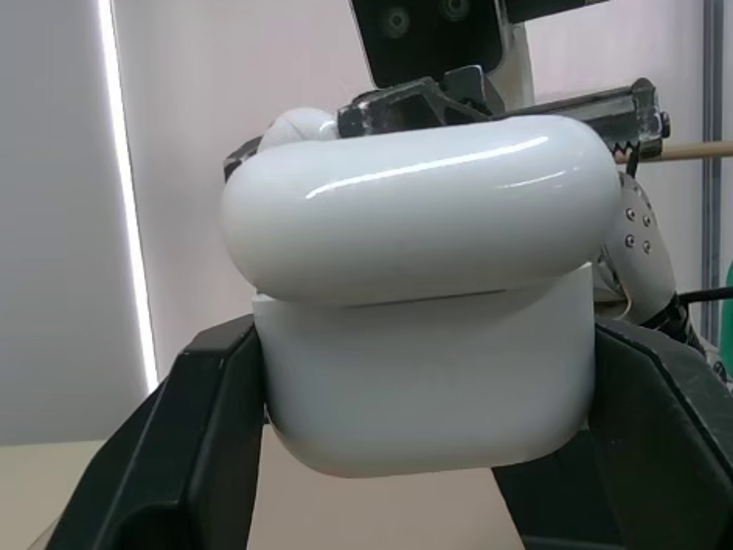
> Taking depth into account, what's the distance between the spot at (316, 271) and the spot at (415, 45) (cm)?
~11.8 cm
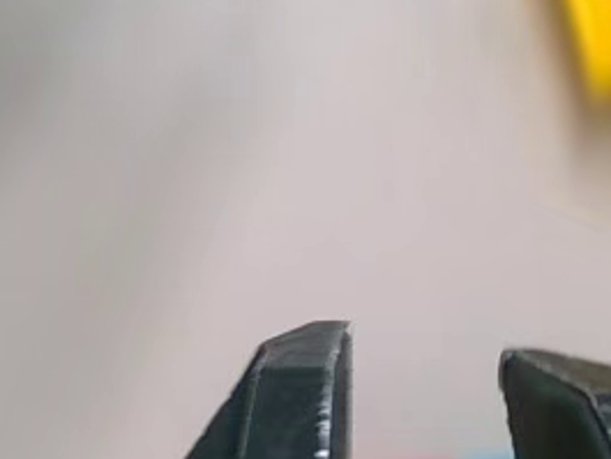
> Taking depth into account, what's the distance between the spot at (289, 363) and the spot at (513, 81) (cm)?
~28.0 cm
